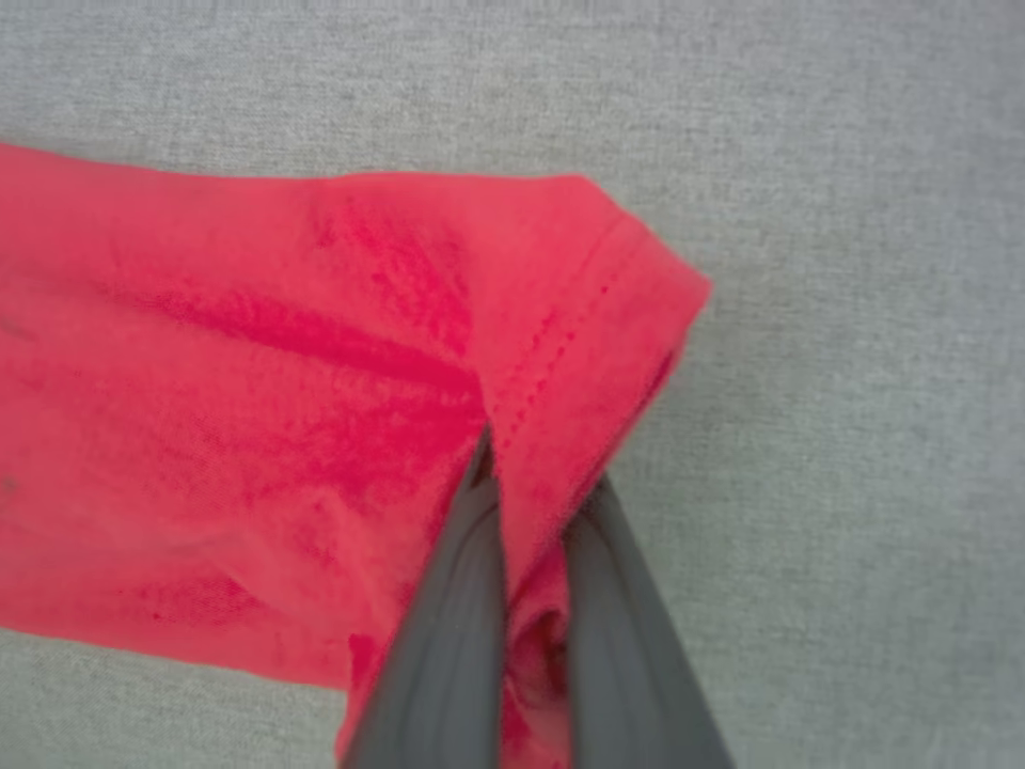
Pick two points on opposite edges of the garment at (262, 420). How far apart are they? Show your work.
Real size ~ 13.4 cm
Opposite edges: (245, 669), (280, 179)
Apparent size = sqrt((280 - 245)**2 + (669 - 179)**2) = 491 px
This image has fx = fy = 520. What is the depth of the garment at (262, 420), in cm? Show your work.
Depth = focal length * real size / apparent size = 520 * 13.4 / 491 = 14.2 cm
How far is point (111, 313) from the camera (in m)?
0.142
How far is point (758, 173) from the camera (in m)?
0.137
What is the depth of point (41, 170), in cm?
14.3
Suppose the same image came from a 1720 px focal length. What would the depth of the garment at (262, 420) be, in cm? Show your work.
Depth = focal length * real size / apparent size = 1720 * 13.4 / 491 = 46.9 cm
